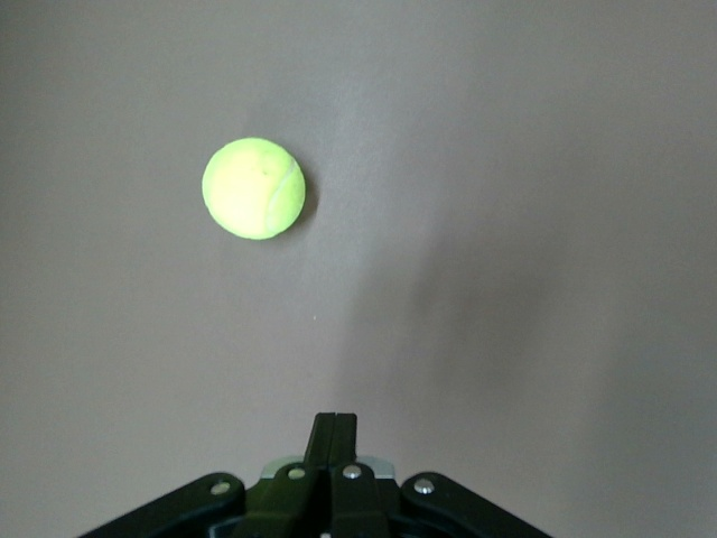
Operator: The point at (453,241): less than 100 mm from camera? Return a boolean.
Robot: false
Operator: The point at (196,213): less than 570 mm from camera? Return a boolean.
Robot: true
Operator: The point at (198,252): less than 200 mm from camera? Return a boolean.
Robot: false
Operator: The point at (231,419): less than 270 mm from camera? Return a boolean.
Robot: false
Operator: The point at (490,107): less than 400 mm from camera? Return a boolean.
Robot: true
